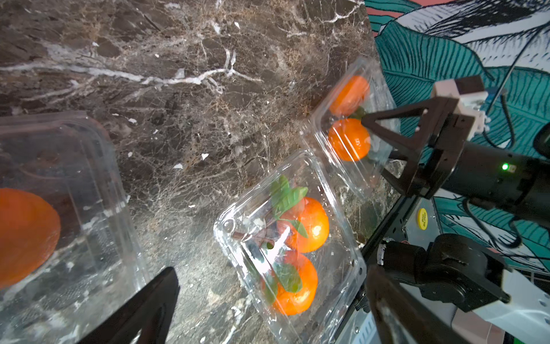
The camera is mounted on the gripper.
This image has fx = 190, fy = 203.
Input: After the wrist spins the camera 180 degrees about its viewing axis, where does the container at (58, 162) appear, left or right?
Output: right
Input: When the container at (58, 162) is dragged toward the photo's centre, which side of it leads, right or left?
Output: right
